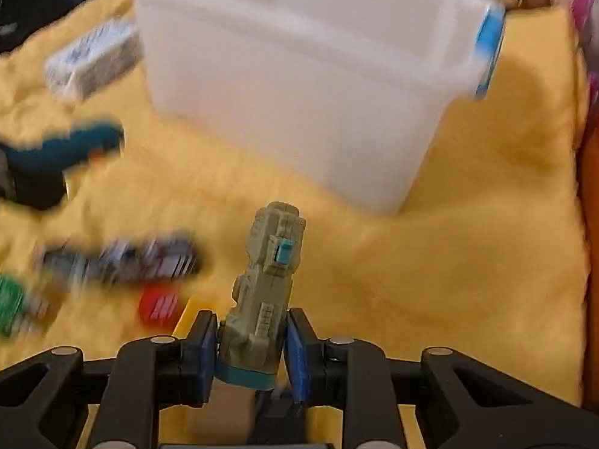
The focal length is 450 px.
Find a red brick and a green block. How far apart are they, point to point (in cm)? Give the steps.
Red brick: at (159, 301), depth ~ 24.5 cm
Green block: at (2, 304), depth ~ 23.0 cm
Offset in the image plane ~ 9.4 cm
Depth offset = 24.5 - 23.0 = 1.5 cm
Distance = sqrt(offset in the image plane**2 + depth offset**2) = sqrt(9.4**2 + 1.5**2) = 9.5 cm
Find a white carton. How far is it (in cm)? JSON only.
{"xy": [91, 58], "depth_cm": 40.4}
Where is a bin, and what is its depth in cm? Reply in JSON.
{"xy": [310, 51], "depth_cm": 25.7}
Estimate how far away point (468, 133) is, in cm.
40.3
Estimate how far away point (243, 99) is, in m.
0.323
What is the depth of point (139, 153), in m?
0.346
